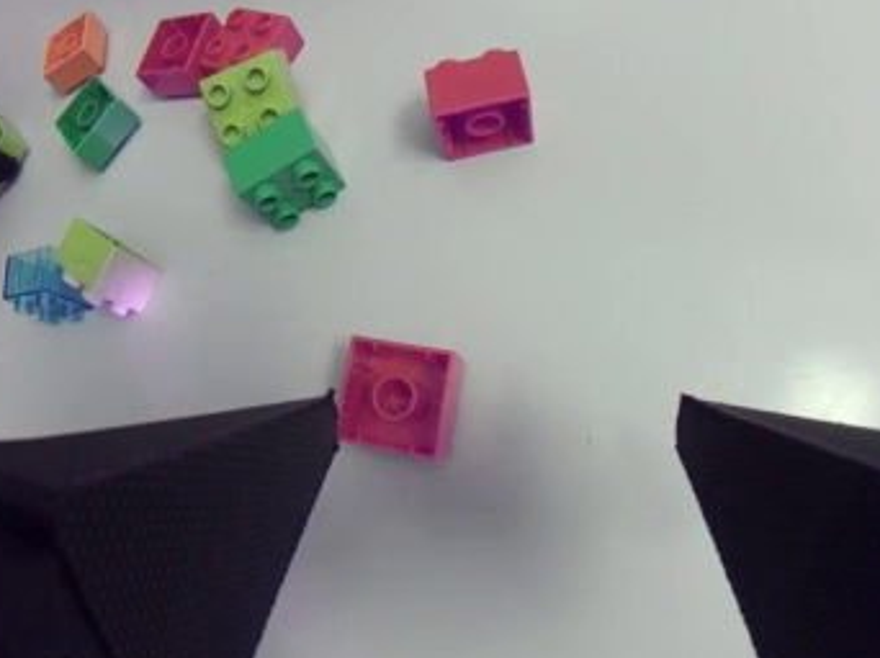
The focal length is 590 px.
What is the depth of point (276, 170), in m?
0.174
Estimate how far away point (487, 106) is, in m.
0.177
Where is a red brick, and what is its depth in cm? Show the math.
Position in the image: (402, 394)
Edges: (388, 450), (406, 343)
Apparent size = √((406 - 388)² + (450 - 343)²) = 109 px
Real size ≈ 3.2 cm
Distance from the camera = focal length × real size / apparent size = 590 × 3.2 / 109 = 17.3 cm
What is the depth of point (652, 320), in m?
0.182
